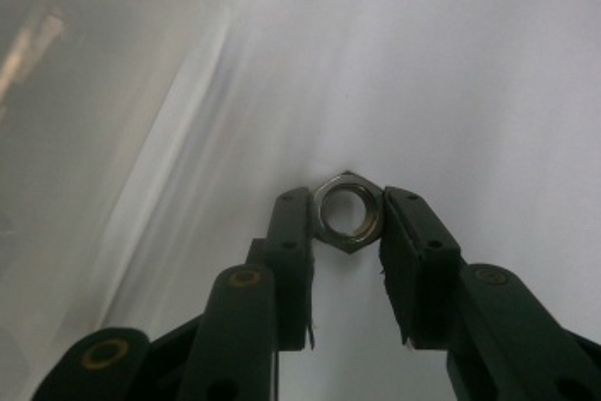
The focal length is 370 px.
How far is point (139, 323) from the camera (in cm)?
11.2
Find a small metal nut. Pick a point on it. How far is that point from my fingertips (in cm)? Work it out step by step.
Where the fingertips would meet: pixel (343, 220), depth ~ 11.4 cm
Small metal nut: pixel (348, 182), depth ~ 9.3 cm
Ahead = object depth - fingertip depth = 9.3 - 11.4 = -2.1 cm
Right of the fingertips ~ 0.0 cm
Down from the fingertips ~ -1.1 cm
Distance = sqrt(ahead**2 + right**2 + down**2) = sqrt((-2.1)**2 + 0.0**2 + (-1.1)**2) = 2.4 cm
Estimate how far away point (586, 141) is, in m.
0.13
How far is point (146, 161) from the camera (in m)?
0.11
